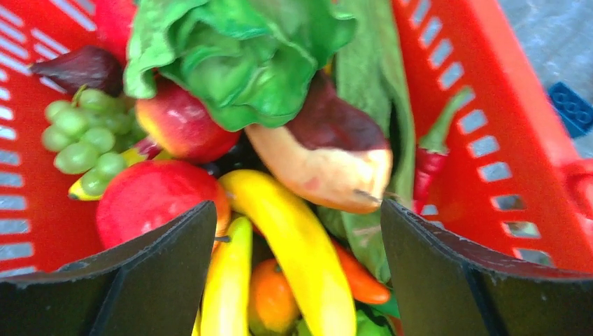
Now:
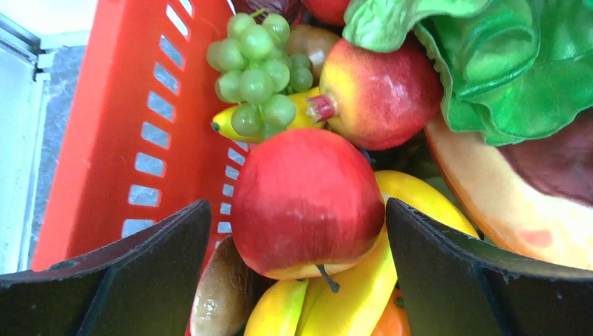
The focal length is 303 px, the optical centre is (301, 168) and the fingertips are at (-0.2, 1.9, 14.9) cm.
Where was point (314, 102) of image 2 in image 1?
[138, 147]
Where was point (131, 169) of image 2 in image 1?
out of view
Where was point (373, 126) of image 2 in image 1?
[185, 148]
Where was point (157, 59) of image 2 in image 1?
out of view
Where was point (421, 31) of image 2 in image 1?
[166, 75]
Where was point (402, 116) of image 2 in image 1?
[202, 132]
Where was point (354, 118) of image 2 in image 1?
[170, 147]
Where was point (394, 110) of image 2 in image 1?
[192, 131]
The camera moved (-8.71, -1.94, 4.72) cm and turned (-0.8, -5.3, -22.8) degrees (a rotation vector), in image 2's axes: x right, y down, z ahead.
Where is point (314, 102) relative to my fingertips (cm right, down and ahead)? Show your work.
Match in image 1: (138, 147)
Lens distortion: small
Corrected for the turn = (138, 147) rotated by (0.8, 5.3, 22.8) degrees = (192, 90)
Parallax in x = 192 - 314 = -122 px
Pixels from centre = 192 - 301 = -109 px
Depth = (focal length * move right - pixels from centre * move ahead) / parallax = (303 * (-8.71) - (-109) * 4.72) / (-122) = (-2639.13 - (-514.48)) / (-122) = -2124.65 / (-122) = 17.4 cm
Right of the camera = (x - centre x) * depth / focal length = (314 - 301) * 17.4 / 303 = 0.7 cm
Down from the camera = (y - centre y) * depth / focal length = (102 - 168) * 17.4 / 303 = -3.8 cm
From the fingertips = (right, down, depth) - fingertips = (0.7, -3.8, 17.4) - (-0.2, 1.9, 14.9) = (0.9, -5.7, 2.5) cm
Between the fingers? no
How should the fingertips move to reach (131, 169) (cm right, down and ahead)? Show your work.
Match in image 1: out of view, so can't triangulate
Estimated depth ≈ 13.8 cm
Right of the camera = (x - centre x) * depth / focal length = (131 - 301) * 13.8 / 303 = -7.7 cm
Down from the camera = (y - centre y) * depth / focal length = (169 - 168) * 13.8 / 303 = 0.0 cm
From the fingertips = (right, down, depth) - fingertips = (-7.7, 0.0, 13.8) - (-0.2, 1.9, 14.9) = (-7.5, -1.9, -1.1) cm
Between the fingers? no
